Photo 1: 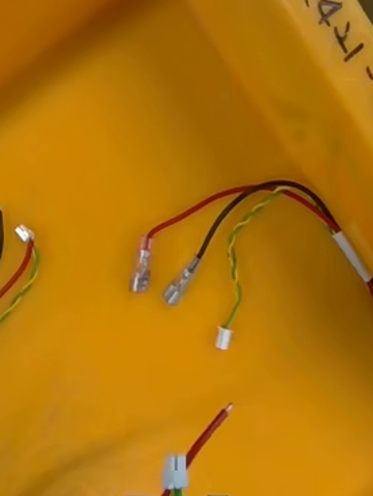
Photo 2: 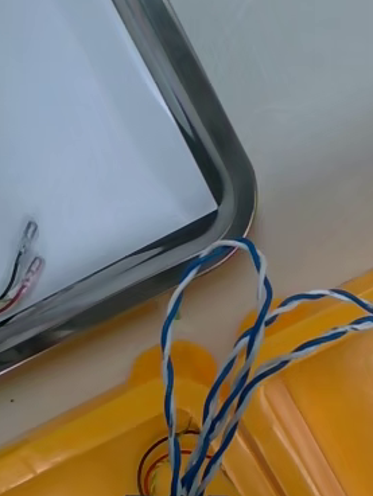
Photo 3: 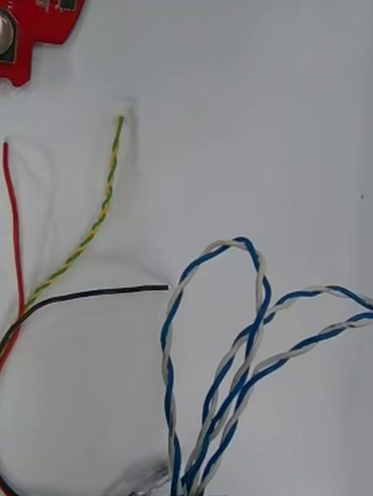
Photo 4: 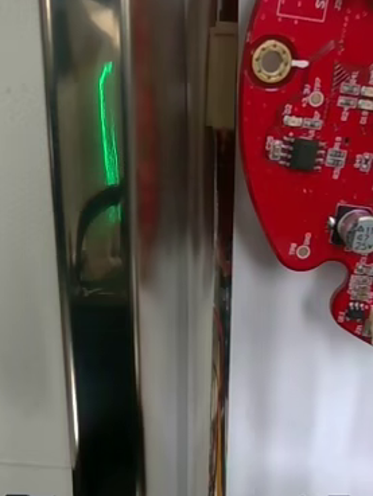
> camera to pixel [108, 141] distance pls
Around 71 mm.
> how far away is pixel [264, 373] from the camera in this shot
Around 110 mm.
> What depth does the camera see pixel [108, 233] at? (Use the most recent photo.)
Around 74 mm.
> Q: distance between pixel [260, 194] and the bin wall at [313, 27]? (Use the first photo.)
Around 81 mm.
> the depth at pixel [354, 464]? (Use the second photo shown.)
Around 308 mm.
